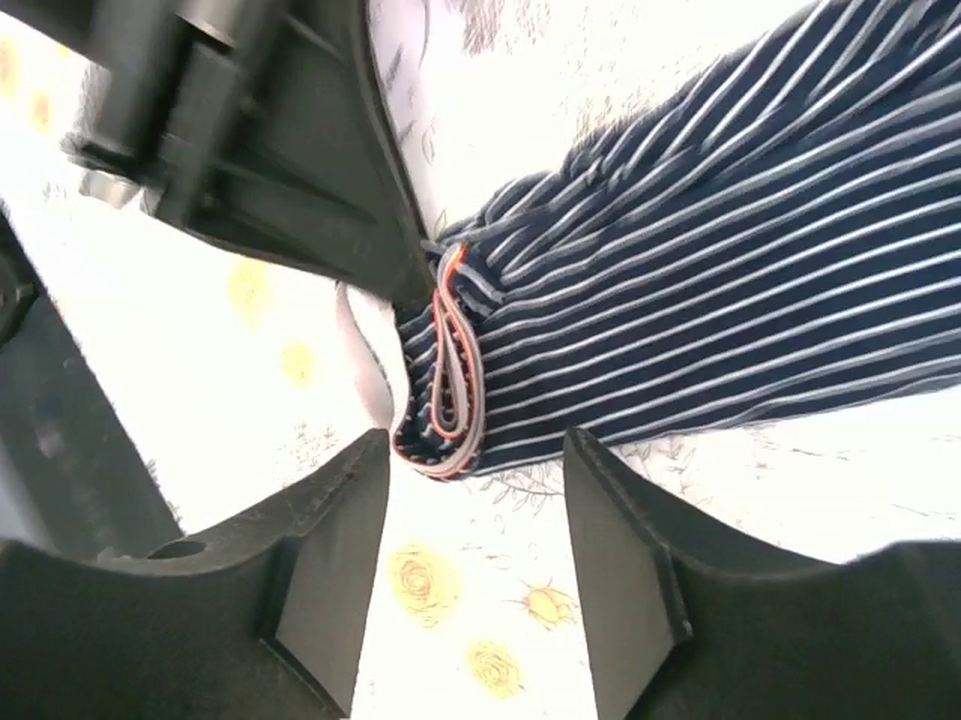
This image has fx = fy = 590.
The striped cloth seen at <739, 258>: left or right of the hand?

Right.

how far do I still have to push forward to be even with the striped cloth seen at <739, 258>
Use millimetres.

48 millimetres ahead.

